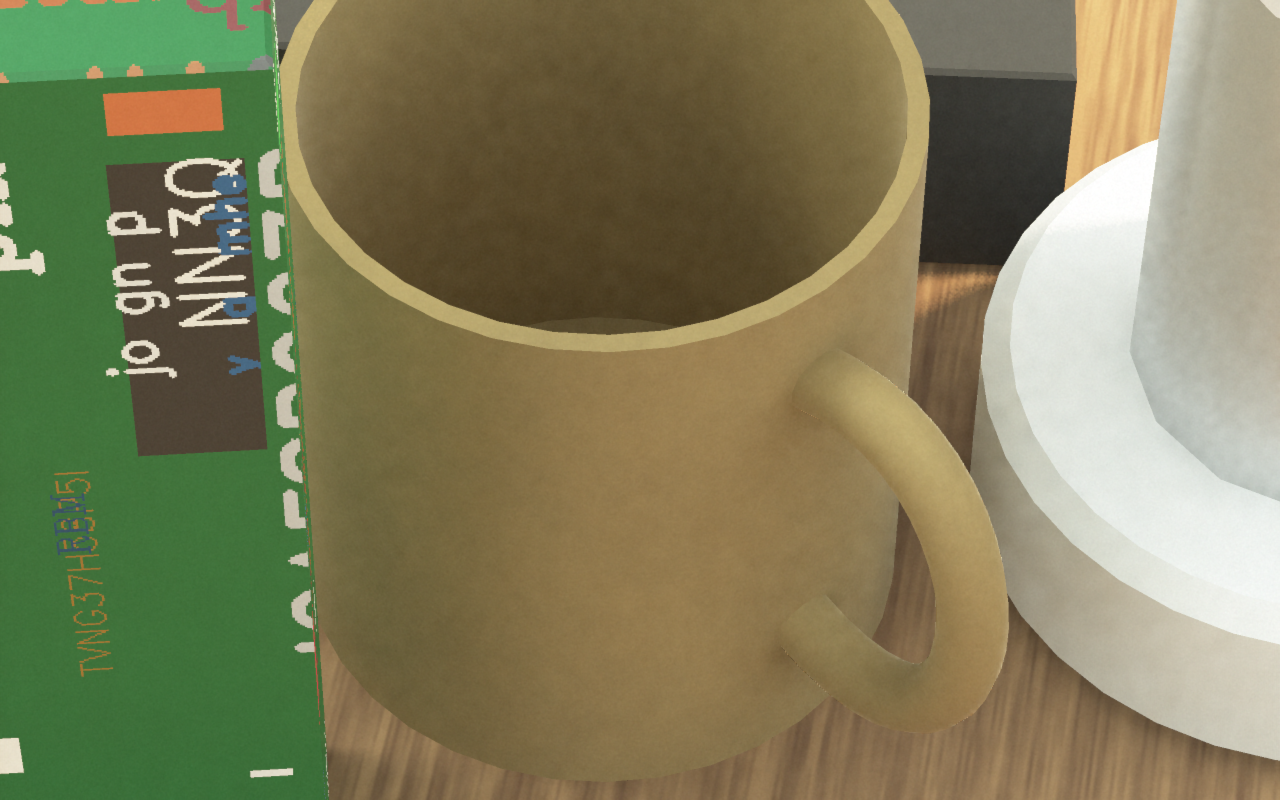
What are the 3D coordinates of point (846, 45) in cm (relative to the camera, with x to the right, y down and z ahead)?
(2.9, -5.0, 67.4)

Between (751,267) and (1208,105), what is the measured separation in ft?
0.350

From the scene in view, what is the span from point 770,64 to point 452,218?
0.059 metres

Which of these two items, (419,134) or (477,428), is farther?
(419,134)

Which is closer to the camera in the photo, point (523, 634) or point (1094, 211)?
point (523, 634)

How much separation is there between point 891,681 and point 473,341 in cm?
8.6

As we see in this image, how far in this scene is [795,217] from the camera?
71.1 centimetres

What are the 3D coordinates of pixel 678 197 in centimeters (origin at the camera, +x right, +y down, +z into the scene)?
(0.6, -3.1, 72.3)

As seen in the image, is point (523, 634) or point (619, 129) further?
point (619, 129)

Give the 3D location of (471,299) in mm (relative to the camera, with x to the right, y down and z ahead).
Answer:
(-26, -16, 735)

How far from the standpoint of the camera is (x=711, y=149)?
0.712 metres

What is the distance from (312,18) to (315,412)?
2.19 inches

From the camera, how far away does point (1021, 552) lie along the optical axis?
70.0cm

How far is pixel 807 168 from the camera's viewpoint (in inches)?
27.60

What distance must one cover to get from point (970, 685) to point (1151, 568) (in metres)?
0.044

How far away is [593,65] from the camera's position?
27.68 inches

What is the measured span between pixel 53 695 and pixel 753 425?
0.101 metres

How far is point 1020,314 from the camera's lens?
0.707 meters

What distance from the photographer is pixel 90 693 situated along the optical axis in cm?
62.1

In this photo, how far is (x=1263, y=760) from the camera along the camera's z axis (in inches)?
27.45

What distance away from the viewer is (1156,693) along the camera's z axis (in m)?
0.692
